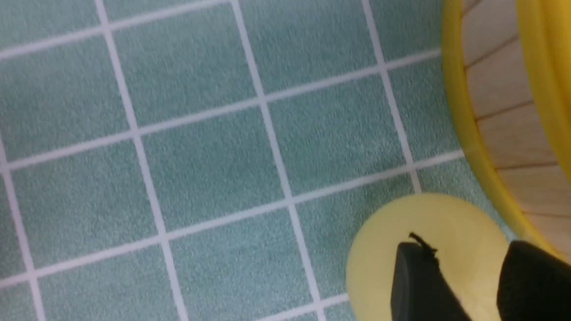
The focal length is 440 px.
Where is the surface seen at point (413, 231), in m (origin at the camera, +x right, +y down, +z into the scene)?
(0.041, 0.023, 0.141)

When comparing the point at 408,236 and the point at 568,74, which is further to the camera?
the point at 408,236

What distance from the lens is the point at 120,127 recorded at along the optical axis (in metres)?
0.17

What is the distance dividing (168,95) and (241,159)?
3.6 cm

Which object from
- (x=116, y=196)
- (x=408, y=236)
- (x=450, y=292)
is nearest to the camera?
(x=450, y=292)

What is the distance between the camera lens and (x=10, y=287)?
16.1 centimetres

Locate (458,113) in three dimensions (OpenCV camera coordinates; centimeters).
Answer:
(6.3, -1.7, 16.1)

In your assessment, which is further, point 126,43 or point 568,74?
point 126,43

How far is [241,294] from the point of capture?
6.44 inches

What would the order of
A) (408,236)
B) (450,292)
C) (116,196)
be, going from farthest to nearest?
1. (116,196)
2. (408,236)
3. (450,292)

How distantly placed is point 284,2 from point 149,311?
0.414 feet

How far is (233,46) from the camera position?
170 millimetres

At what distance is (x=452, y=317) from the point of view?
8.3 centimetres

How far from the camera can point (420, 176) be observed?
16.9cm

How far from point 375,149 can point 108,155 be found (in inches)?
3.92

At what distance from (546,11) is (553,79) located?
1.7cm

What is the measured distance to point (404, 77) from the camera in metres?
0.17

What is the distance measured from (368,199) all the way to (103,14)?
0.399 feet

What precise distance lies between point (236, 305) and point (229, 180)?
0.05 m

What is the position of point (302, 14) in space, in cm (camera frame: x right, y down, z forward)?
(0.7, -5.6, 17.2)

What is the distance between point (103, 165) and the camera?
16.5 cm

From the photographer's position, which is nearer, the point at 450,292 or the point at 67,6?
the point at 450,292

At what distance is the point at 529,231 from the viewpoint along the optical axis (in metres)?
0.16
